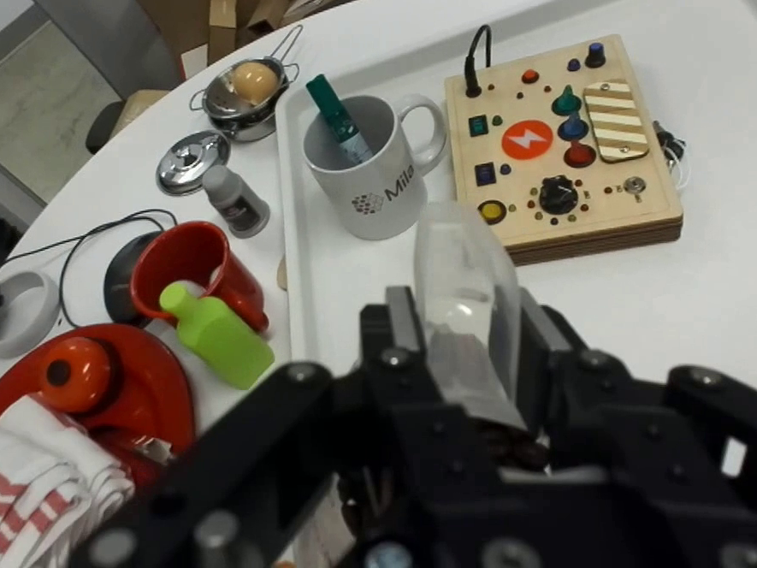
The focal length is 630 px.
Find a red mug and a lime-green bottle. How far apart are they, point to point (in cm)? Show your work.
Red mug: pixel (236, 286), depth ≈ 51.6 cm
Lime-green bottle: pixel (222, 338), depth ≈ 47.3 cm
Difference across the image ≈ 3.8 cm
Depth difference = 51.6 - 47.3 = 4.3 cm
Distance = √(difference across the image² + depth difference²) = √(3.8² + 4.3²) = 5.7 cm
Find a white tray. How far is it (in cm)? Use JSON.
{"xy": [740, 131], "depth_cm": 48.5}
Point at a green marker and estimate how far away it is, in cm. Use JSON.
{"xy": [339, 123], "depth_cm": 50.8}
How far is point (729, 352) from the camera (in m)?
0.40
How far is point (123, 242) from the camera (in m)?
0.69
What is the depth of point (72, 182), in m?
0.79
